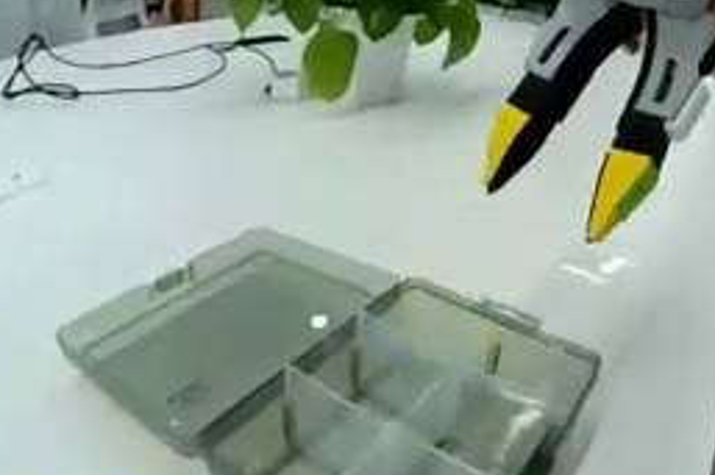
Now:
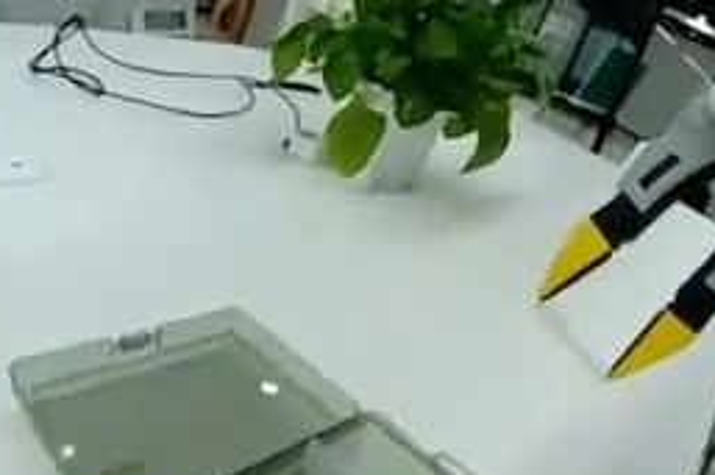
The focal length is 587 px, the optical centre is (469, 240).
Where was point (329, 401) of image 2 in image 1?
[369, 283]
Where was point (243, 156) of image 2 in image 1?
[228, 110]
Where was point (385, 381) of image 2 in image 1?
[418, 263]
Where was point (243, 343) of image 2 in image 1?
[274, 257]
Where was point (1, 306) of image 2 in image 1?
[36, 294]
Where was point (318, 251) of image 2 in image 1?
[325, 169]
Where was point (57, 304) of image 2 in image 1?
[89, 276]
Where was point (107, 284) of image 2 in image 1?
[132, 247]
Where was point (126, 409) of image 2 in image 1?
[177, 337]
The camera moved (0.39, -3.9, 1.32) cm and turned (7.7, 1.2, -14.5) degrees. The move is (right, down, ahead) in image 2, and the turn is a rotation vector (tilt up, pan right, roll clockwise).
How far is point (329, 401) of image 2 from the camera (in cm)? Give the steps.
In image 1: (369, 283)
Lens distortion: too large to triangulate
Depth by eye ~ 31.6 cm
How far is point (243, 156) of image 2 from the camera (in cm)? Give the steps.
In image 1: (228, 110)
Lens distortion: too large to triangulate
Depth by eye ~ 66.1 cm
